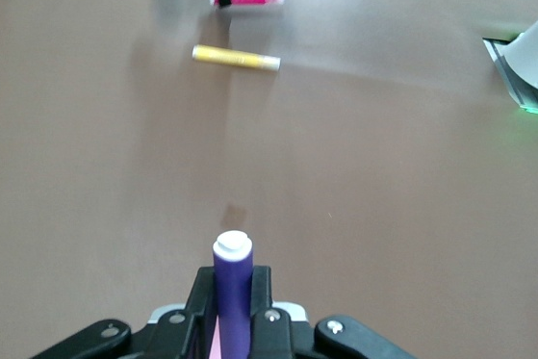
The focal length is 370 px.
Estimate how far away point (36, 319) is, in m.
0.339
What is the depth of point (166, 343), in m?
0.103
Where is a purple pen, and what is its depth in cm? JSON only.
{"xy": [232, 249], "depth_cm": 13.9}
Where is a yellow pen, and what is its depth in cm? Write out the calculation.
Location: (202, 52)
Opposite edges: (192, 51), (279, 65)
Size in the image = √((279 − 192)² + (65 − 51)²) = 88 px
Real size ≈ 13.8 cm
Depth = focal length × real size ÷ size in the image = 370 × 13.8 ÷ 88 = 58.0 cm
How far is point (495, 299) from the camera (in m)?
0.427
